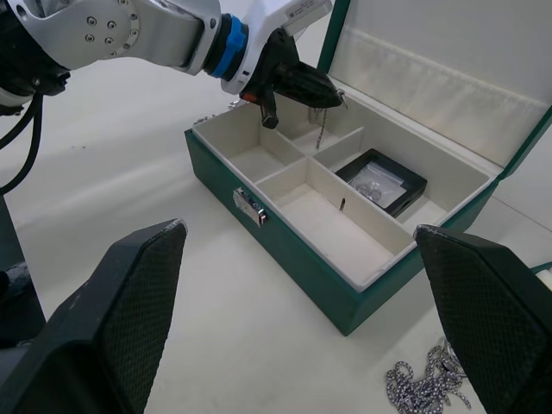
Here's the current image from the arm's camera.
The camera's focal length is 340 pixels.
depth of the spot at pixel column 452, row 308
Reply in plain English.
8.4 cm or so.
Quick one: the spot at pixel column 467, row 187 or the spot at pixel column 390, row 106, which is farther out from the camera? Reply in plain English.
It's the spot at pixel column 390, row 106.
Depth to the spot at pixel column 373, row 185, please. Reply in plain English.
33.7 cm, roughly.
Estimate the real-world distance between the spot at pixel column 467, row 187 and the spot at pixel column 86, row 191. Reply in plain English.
Best guess: 37.2 cm.
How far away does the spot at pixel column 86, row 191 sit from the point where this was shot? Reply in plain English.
It's 35.0 cm away.
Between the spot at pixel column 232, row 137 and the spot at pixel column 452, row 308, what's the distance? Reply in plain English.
roughly 30.5 cm
